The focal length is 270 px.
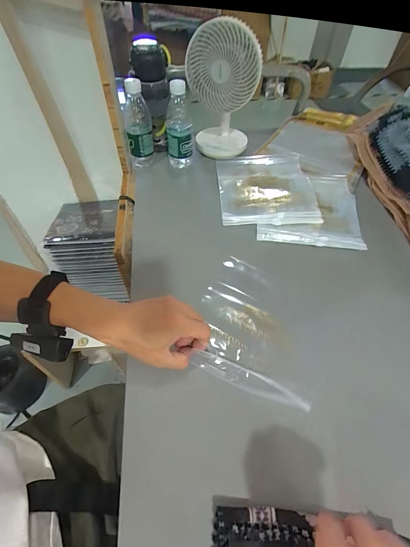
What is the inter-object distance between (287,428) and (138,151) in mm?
631

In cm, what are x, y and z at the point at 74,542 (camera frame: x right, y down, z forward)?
(-16.0, 33.0, 33.5)

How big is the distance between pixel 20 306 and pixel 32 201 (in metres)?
0.527

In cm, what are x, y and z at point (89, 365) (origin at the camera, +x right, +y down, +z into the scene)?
(-45.0, 36.0, 106.1)

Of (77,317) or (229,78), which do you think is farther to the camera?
(229,78)

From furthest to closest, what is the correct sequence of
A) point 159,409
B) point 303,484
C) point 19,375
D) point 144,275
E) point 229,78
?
point 19,375 > point 229,78 > point 144,275 > point 159,409 > point 303,484

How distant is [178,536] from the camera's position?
332 mm

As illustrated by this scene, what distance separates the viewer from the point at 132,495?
0.357 m

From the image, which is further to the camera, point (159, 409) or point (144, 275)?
point (144, 275)

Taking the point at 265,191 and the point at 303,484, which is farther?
the point at 265,191

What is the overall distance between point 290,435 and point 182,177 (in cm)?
54.5

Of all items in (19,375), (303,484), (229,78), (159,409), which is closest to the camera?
(303,484)

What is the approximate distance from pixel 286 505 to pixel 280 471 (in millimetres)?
28

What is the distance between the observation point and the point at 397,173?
59.1 cm

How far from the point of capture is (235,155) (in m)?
0.681

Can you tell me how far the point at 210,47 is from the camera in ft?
1.754

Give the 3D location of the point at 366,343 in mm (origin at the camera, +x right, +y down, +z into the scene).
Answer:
(233, 101, 393)

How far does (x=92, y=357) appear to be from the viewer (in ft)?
3.487

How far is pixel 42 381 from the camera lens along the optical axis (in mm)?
969

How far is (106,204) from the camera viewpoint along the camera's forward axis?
2.452 feet

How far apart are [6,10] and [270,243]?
606mm

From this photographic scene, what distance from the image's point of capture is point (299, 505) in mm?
282

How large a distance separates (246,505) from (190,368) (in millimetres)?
158
